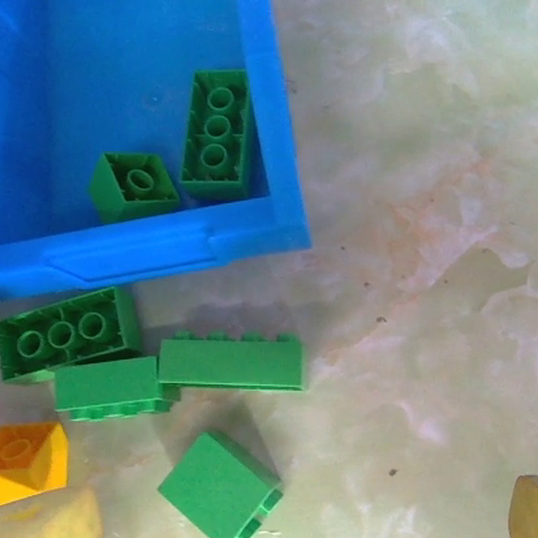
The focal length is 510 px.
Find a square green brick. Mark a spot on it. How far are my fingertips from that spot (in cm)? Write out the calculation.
Where the fingertips would meet: pixel (304, 506), depth ~ 9.3 cm
Square green brick: pixel (220, 487), depth ~ 20.9 cm
Ahead = object depth - fingertip depth = 20.9 - 9.3 = 11.6 cm
Right of the fingertips ~ -3.3 cm
Down from the fingertips ~ 3.8 cm
Distance = sqrt(ahead**2 + right**2 + down**2) = sqrt(11.6**2 + (-3.3)**2 + 3.8**2) = 12.6 cm
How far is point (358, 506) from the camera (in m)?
0.232
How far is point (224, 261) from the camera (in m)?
0.239
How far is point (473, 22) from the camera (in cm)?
28.1
